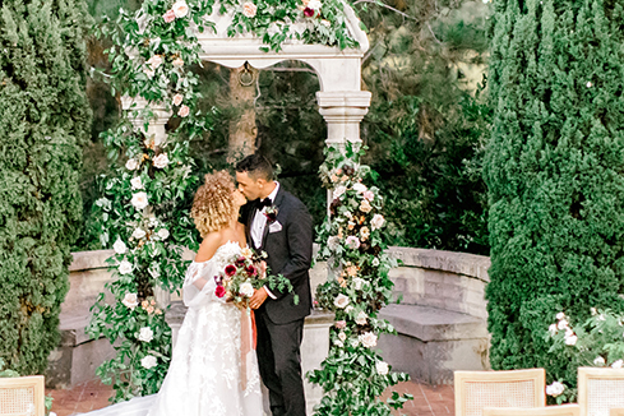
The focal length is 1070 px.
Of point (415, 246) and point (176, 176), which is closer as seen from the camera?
point (176, 176)

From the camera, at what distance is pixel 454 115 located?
34.7ft

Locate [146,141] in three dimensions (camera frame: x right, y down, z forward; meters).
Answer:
(-1.12, -0.45, 7.12)

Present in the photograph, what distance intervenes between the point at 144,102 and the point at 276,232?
1.34 meters

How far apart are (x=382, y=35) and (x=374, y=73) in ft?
1.26

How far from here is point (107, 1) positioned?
10544 millimetres

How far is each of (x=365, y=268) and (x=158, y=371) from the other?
1565 mm

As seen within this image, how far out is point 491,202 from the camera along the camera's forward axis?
7.68m

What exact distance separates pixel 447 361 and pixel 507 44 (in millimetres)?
2699

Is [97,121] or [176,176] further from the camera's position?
[97,121]

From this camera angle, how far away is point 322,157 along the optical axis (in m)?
11.3

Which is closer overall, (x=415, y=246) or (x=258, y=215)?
(x=258, y=215)

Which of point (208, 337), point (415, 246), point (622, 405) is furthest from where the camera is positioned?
point (415, 246)

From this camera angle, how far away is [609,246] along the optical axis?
7.27m

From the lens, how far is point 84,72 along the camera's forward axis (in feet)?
25.2

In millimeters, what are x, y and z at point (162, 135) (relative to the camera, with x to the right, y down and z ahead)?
(-1022, -494, 7251)

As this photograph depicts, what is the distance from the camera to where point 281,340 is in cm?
669

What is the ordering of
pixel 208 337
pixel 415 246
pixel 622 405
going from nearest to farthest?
1. pixel 622 405
2. pixel 208 337
3. pixel 415 246

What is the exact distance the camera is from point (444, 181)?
9.94 meters

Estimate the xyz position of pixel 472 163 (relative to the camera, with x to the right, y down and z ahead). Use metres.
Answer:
(1.42, -0.39, 9.47)

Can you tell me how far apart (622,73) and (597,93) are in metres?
0.20

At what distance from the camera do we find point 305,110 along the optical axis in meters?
11.3

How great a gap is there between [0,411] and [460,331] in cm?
439
